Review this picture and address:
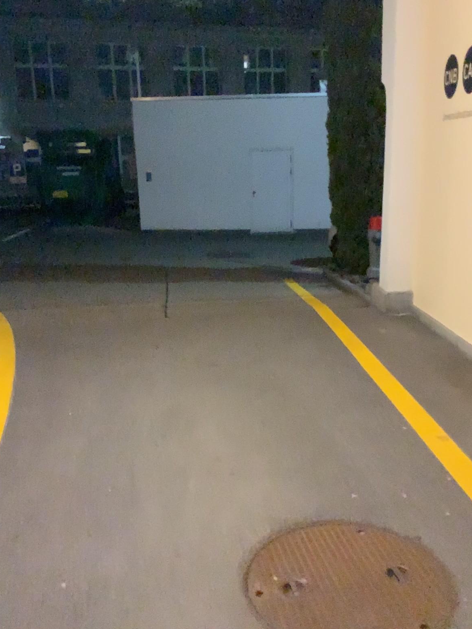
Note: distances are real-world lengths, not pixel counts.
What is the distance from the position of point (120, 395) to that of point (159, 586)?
1968 millimetres

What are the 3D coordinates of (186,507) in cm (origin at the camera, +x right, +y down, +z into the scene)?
(-22, 85, 282)

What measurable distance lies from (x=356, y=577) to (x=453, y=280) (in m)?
3.11

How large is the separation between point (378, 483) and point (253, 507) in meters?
0.61

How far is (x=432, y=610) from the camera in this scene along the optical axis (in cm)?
214

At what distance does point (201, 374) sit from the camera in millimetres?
4514

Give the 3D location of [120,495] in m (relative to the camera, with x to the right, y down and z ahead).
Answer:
(-0.53, 0.83, 2.93)

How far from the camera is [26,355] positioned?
495 centimetres

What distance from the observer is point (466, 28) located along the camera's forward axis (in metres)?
4.54

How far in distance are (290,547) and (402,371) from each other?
222 centimetres

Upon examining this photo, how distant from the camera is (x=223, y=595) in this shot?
2.24 m

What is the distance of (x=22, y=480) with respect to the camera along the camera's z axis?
3091 mm

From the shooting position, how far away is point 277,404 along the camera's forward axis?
3968mm

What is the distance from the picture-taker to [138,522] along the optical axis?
2708 millimetres

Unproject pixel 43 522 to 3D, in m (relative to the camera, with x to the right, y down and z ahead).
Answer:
(-0.81, 0.88, 2.72)

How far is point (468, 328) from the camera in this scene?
470cm
